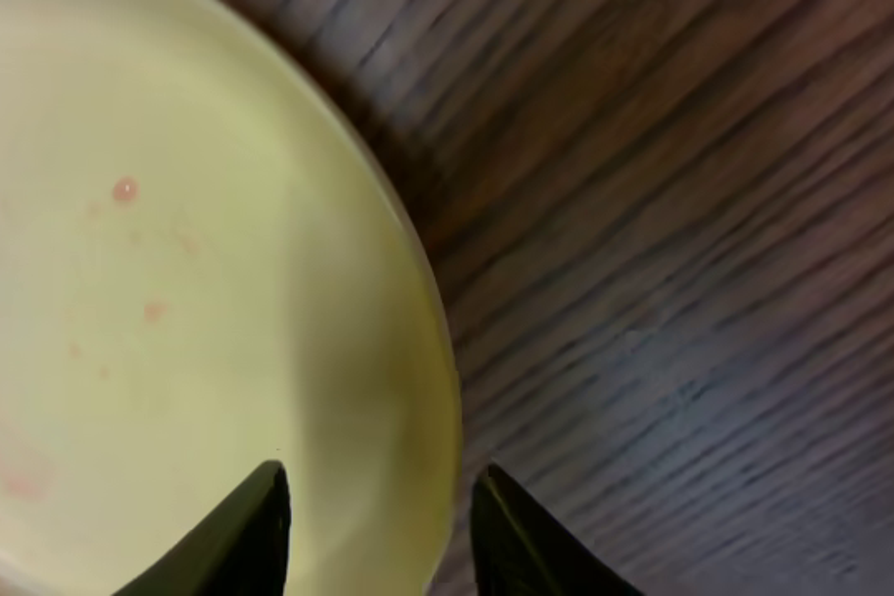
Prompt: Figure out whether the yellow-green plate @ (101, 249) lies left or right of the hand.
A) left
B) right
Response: A

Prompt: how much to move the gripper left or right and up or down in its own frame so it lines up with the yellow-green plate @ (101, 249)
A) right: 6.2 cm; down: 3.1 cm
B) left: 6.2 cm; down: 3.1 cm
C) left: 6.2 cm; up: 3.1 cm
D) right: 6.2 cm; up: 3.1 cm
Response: C

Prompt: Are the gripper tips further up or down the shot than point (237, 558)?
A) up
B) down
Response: A

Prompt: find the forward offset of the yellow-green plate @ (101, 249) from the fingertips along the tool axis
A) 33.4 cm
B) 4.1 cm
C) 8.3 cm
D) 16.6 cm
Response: B

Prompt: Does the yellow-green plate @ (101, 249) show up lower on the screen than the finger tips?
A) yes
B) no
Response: B

